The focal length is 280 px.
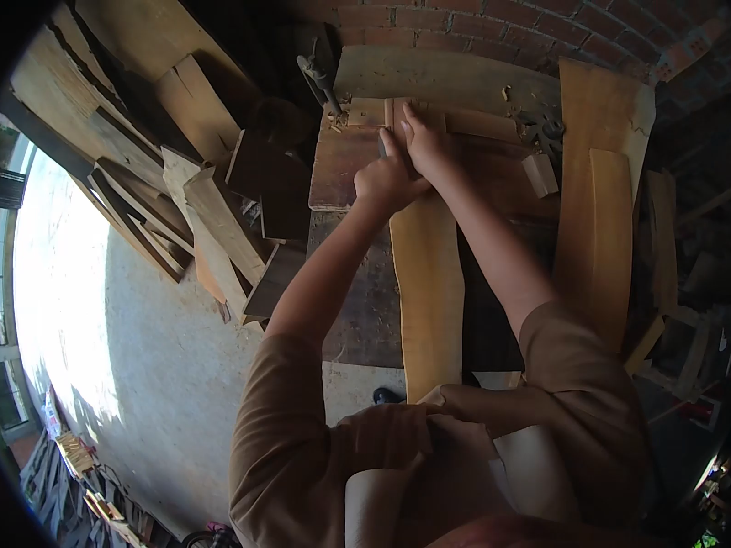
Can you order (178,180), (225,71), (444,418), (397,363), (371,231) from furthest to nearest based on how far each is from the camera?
1. (178,180)
2. (225,71)
3. (397,363)
4. (371,231)
5. (444,418)

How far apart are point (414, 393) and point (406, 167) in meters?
0.383

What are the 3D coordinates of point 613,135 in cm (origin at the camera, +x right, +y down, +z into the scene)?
(47.2, -27.6, 33.3)

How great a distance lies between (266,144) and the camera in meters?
0.772

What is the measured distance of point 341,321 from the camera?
0.494 meters

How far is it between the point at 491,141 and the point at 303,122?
0.658 m

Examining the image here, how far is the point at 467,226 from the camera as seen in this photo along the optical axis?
346mm

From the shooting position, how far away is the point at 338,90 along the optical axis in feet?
1.642

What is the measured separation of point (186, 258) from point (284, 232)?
864mm

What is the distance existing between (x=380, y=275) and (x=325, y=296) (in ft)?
0.590

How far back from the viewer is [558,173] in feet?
1.328

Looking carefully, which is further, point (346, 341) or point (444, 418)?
point (346, 341)

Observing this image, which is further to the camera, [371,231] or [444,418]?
[371,231]

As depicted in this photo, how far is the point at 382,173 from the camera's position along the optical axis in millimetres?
371

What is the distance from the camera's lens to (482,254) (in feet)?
1.116

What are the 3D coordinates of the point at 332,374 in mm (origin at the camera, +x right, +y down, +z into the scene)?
(-162, 477, 1275)

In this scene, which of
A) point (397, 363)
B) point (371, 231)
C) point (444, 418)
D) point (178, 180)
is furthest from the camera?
point (178, 180)

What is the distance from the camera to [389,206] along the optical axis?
1.197ft

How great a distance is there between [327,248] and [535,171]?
389mm

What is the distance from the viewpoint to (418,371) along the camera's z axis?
467 millimetres

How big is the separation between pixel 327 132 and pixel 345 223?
243 mm

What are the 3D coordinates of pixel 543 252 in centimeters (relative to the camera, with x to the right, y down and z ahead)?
(31.5, -3.9, 42.8)

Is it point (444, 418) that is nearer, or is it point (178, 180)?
point (444, 418)
